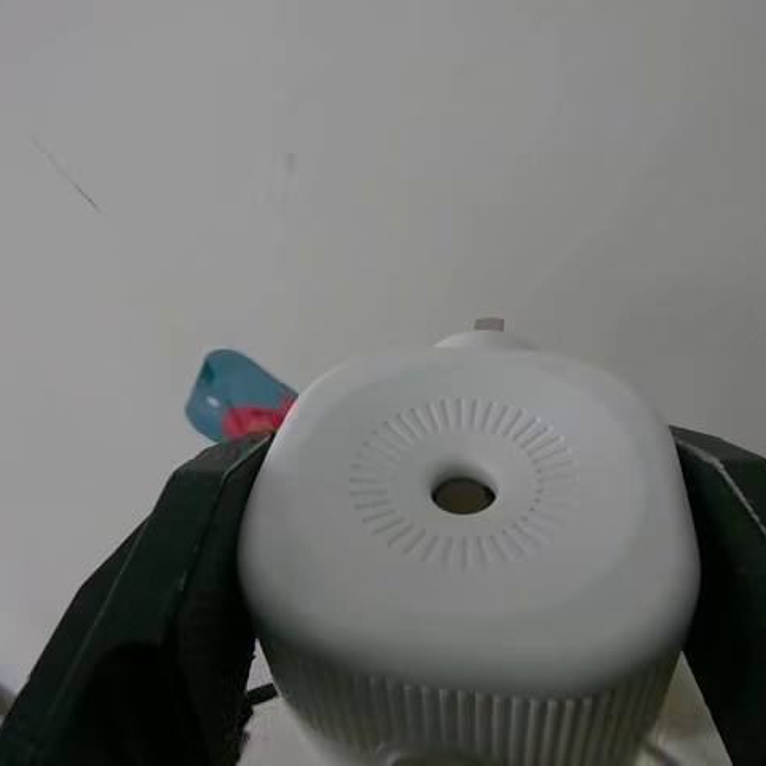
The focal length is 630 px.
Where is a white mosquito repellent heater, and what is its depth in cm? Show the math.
Location: (469, 554)
Edge pixels: (240, 543), (694, 543)
Span in pixels = 694 - 240 = 454 px
Real span: about 5.4 cm
Depth = focal length * real span / span in pixels = 630 * 5.4 / 454 = 7.5 cm
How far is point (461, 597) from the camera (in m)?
0.07
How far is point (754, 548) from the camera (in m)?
0.07
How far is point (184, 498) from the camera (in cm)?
7.3
